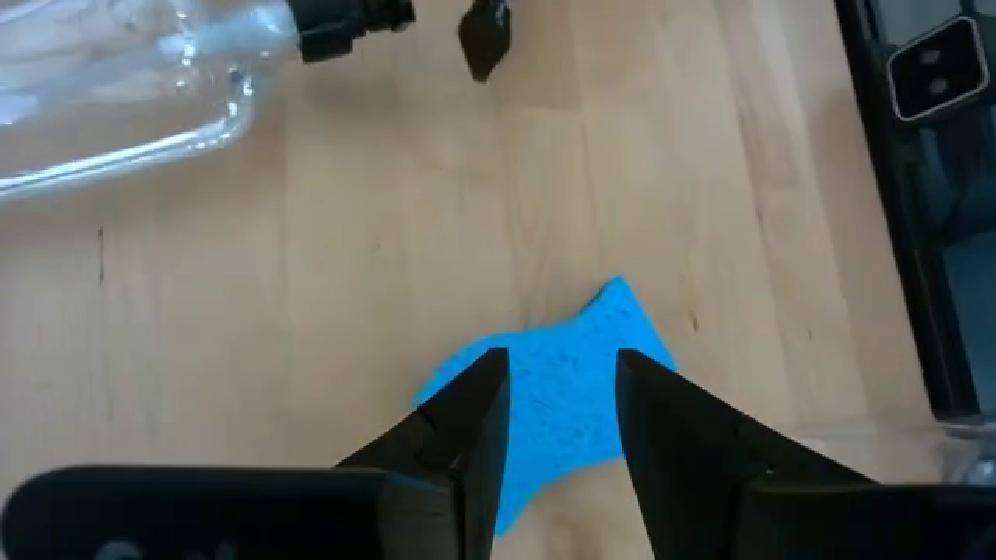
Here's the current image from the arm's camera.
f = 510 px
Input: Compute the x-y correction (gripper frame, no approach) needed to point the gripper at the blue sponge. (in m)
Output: Right 0.015 m / down 0.072 m
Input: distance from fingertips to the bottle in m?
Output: 0.199 m
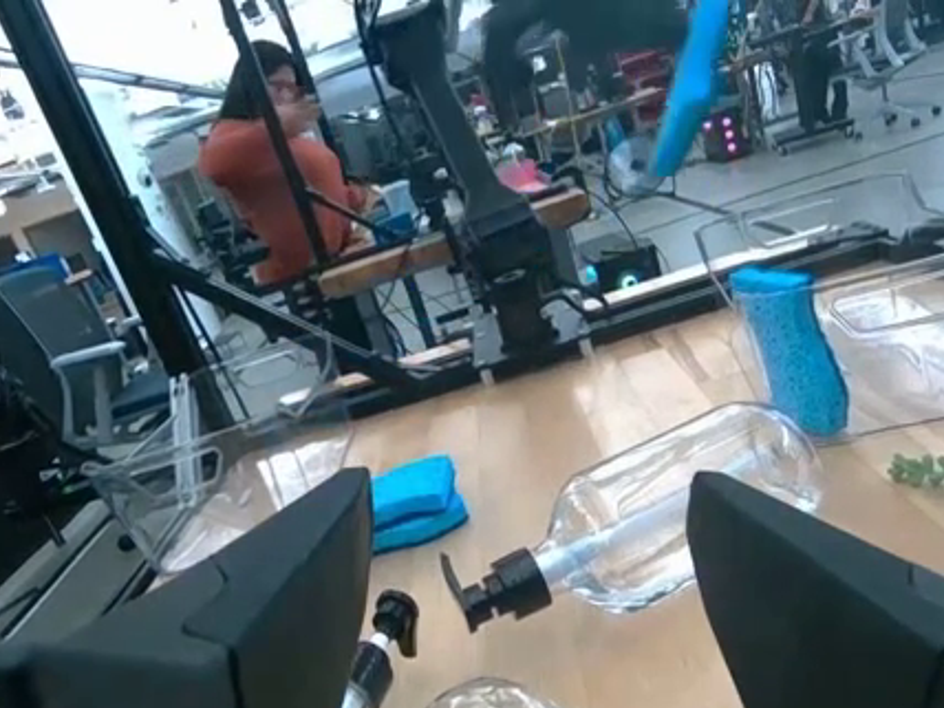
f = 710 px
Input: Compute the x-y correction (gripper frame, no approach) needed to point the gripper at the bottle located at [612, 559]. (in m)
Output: Right 0.064 m / down 0.144 m
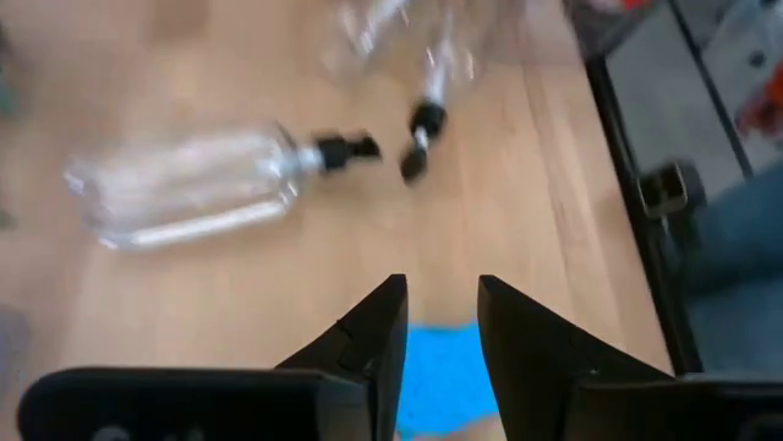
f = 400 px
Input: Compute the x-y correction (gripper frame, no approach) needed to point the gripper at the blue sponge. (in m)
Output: Right 0.028 m / down 0.165 m
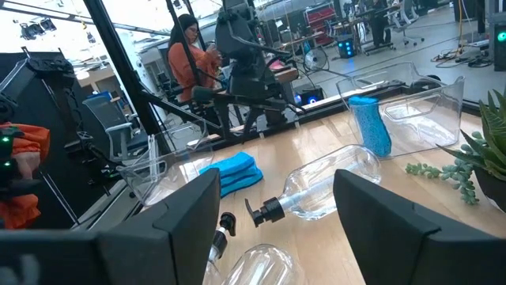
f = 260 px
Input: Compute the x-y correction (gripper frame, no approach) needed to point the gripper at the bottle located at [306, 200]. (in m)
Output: Right 0.064 m / down 0.144 m
